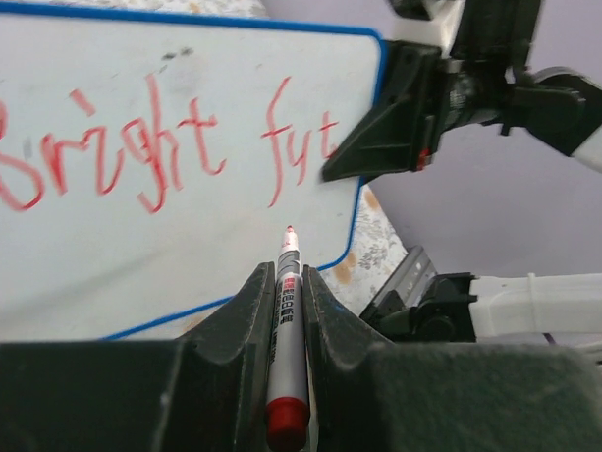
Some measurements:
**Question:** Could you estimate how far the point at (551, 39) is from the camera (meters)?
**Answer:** 0.575 m

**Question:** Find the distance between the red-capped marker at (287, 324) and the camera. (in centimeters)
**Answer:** 10.8 cm

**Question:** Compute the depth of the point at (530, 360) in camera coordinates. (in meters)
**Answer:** 0.034 m

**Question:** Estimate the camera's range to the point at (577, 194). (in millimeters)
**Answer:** 629 mm

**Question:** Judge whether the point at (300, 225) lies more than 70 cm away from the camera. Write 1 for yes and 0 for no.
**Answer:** 0

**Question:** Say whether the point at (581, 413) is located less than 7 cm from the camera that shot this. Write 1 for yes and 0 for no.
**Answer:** 1

